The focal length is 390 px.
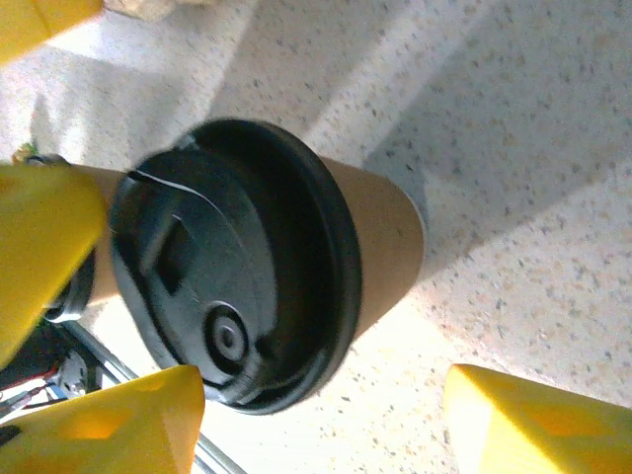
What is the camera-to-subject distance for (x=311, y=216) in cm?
9.2

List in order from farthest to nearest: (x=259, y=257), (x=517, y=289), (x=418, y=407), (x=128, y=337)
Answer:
(x=128, y=337)
(x=418, y=407)
(x=517, y=289)
(x=259, y=257)

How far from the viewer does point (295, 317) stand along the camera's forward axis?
0.090 meters

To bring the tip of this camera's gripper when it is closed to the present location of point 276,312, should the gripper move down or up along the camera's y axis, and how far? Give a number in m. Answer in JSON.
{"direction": "up", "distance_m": 0.018}

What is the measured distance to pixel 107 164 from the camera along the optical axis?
0.340 metres

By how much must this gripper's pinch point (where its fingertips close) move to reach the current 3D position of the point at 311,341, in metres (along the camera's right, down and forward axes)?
(-0.003, -0.010, 0.002)

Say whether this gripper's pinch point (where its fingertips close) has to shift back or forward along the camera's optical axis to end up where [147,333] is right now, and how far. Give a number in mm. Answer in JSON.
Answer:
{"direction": "forward", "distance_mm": 26}

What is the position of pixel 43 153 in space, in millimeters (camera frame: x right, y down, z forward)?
(-302, -97, 423)

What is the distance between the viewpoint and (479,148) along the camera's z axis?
155 millimetres

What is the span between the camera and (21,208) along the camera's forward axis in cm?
6.3

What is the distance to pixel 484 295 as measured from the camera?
15.9cm

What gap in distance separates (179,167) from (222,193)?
1.7 centimetres

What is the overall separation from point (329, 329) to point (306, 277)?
0.56 inches

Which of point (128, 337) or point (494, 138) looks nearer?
point (494, 138)

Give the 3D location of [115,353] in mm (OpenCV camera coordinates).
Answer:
(-194, 107, 367)

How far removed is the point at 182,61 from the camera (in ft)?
0.862

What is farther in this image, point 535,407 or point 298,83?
point 298,83

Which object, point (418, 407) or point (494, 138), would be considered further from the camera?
point (418, 407)

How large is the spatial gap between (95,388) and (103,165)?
0.235 m

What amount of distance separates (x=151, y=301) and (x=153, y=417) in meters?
0.056

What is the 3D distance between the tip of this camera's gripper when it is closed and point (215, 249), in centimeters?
4.2

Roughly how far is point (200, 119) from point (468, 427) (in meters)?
0.240

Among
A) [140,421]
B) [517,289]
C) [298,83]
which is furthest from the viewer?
[298,83]

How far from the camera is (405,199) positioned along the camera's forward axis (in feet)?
0.550

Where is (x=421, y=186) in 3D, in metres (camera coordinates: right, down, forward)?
(0.046, -0.024, 0.171)

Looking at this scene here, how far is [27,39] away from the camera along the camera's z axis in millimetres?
124
